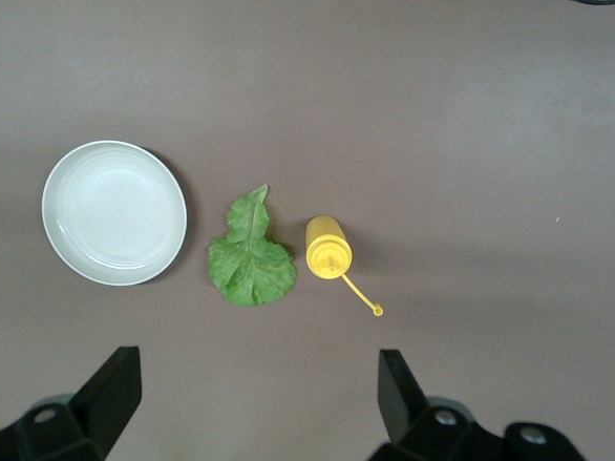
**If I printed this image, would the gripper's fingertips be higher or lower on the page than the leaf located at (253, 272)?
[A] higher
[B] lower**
[B]

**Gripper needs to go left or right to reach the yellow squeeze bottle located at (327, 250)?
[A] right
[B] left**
[A]

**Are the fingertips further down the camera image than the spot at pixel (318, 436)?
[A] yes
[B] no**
[B]

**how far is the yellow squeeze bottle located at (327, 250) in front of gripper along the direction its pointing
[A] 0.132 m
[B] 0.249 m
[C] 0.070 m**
[B]

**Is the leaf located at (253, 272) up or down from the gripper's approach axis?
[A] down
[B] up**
[A]

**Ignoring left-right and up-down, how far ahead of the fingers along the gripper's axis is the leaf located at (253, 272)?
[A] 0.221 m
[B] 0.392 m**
[B]

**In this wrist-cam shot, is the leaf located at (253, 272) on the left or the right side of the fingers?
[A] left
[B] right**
[A]

